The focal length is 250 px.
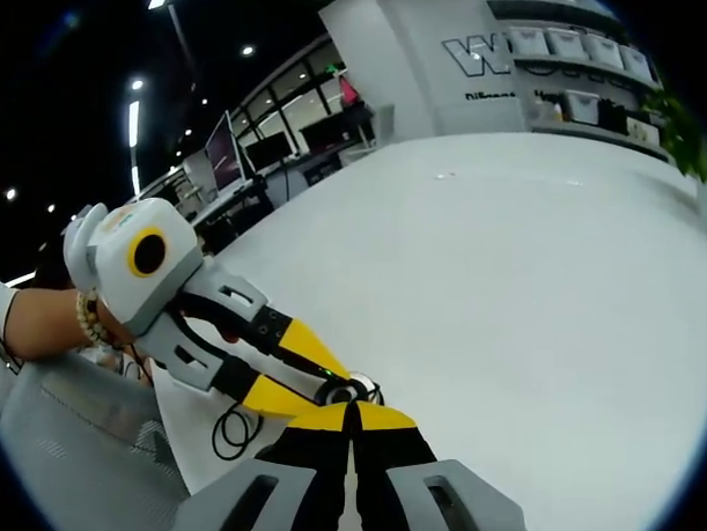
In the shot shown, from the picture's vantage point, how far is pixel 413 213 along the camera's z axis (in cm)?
34.3

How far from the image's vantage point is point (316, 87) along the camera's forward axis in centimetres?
306.3

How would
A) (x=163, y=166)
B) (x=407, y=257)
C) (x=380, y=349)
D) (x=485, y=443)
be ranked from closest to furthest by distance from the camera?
1. (x=485, y=443)
2. (x=380, y=349)
3. (x=407, y=257)
4. (x=163, y=166)

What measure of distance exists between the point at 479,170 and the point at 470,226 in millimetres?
238

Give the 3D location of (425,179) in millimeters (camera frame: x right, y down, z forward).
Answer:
(144, -173, 457)

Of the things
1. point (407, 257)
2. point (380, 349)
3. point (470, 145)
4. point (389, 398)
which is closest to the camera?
point (389, 398)

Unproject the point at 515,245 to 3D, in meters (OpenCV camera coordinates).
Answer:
(0.165, -0.022, 0.210)

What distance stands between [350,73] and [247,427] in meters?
2.80

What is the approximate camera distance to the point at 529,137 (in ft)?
1.95

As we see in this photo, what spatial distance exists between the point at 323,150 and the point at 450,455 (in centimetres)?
244.2

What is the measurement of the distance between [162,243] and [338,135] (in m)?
2.87

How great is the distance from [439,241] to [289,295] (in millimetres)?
182

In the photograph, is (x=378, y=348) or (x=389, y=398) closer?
(x=389, y=398)

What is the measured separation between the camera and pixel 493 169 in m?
0.40

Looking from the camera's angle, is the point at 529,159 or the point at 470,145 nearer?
the point at 529,159

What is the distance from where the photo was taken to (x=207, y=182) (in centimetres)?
448.3

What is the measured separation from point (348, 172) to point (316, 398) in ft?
2.36

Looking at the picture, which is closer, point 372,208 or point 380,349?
point 380,349

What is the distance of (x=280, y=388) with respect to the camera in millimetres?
116

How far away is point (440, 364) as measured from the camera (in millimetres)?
145

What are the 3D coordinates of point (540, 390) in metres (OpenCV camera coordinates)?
(0.112, 0.072, 0.099)

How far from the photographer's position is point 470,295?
0.18 m

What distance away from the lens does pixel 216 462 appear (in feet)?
0.40
